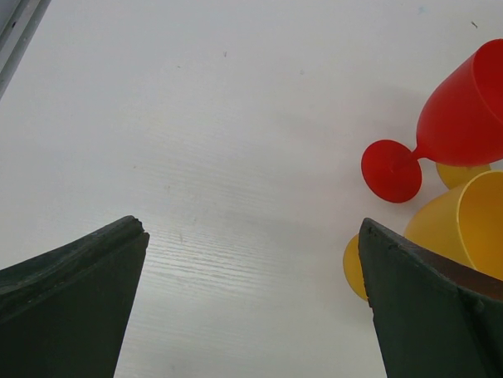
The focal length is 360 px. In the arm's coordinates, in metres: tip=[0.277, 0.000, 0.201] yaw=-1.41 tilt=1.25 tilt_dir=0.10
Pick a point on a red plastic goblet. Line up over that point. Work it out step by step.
Red plastic goblet: at (467, 114)
Where the gripper would land: (213, 274)
Gap right in the image ≈ 0.161 m
Gap up in the image ≈ 0.099 m
Image right, in the arm's axes = (cos(yaw), sin(yaw)) = (cos(-1.41), sin(-1.41)) = (0.160, -0.987)
Image up, in the arm's axes = (-sin(yaw), cos(yaw)) = (0.987, 0.160)
Move = gap right · image right + gap up · image up = 0.161 · (0.160, -0.987) + 0.099 · (0.987, 0.160) = (0.123, -0.143) m
Goal = tip + move = (0.277, 0.000) + (0.123, -0.143) = (0.400, -0.143) m
Length of the move = √(0.123² + (-0.143)²) = 0.189 m
Lined up before moving (within 0.02 m)? 0.189 ≥ 0.02, so no
